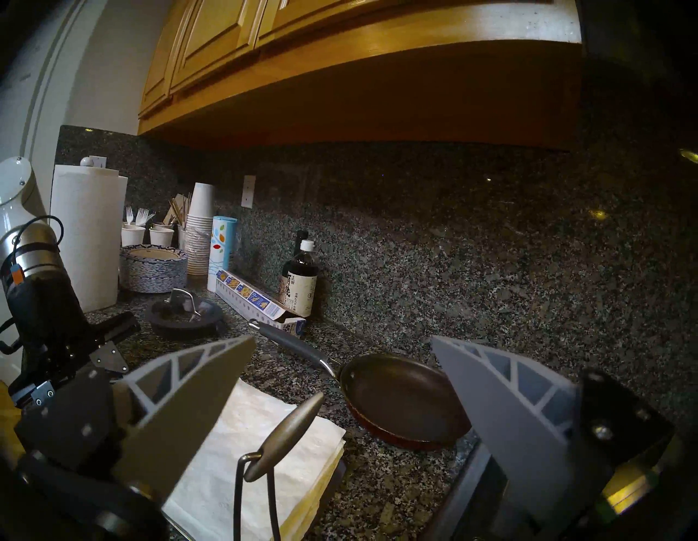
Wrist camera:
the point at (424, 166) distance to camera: 52 cm
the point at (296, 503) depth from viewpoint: 19 cm
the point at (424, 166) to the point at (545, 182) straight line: 22 cm
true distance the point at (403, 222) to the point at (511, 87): 32 cm
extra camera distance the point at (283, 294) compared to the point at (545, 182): 24 cm
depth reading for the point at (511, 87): 25 cm
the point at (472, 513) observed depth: 22 cm
